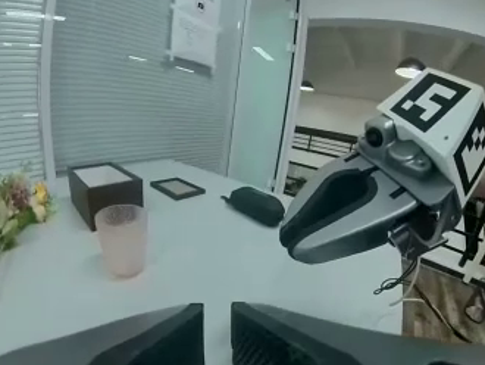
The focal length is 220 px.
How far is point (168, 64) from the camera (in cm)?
94.1
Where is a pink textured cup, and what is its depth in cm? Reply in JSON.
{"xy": [127, 245], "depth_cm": 29.6}
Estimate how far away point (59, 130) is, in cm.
68.7
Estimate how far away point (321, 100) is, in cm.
486.9
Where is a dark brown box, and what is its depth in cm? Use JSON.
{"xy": [88, 200], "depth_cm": 40.3}
